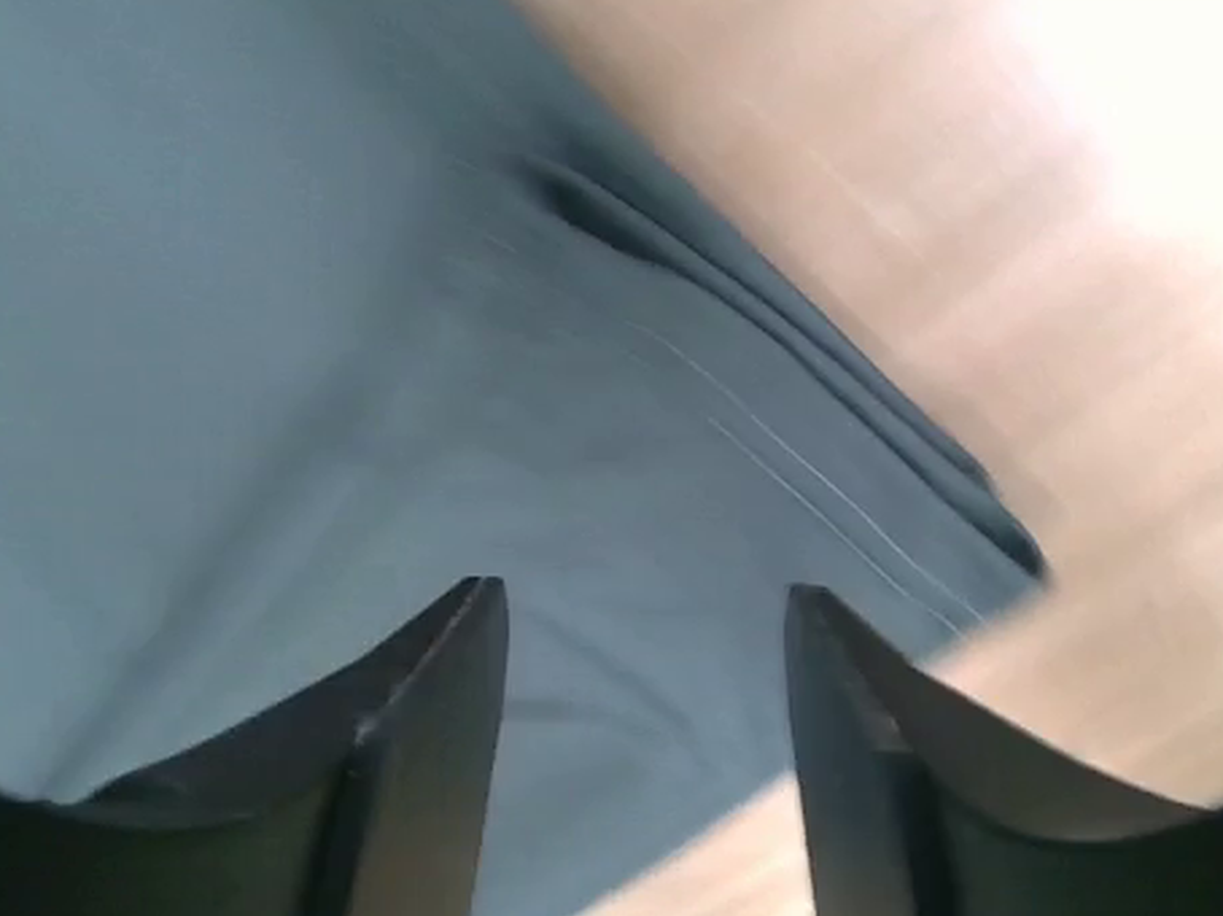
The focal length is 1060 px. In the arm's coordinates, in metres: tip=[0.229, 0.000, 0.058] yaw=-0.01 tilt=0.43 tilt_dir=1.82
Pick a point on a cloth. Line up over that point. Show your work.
Cloth: at (243, 303)
Where the gripper would land: (676, 461)
Offset right in the image ≈ -0.077 m
Offset up in the image ≈ 0.027 m
Image right, in the arm's axes = (cos(yaw), sin(yaw)) = (cos(-0.01), sin(-0.01)) = (1.000, -0.010)
Image up, in the arm's axes = (-sin(yaw), cos(yaw)) = (0.010, 1.000)
Move = offset right × image right + offset up × image up = -0.077 × (1.000, -0.010) + 0.027 × (0.010, 1.000) = (-0.077, 0.028) m
Target = tip + move = (0.229, 0.000) + (-0.077, 0.028) = (0.152, 0.028) m
Distance to move = √((-0.077)² + 0.028²) = 0.082 m
Lined up before moving (within 0.02 m)? 0.082 ≥ 0.02, so no
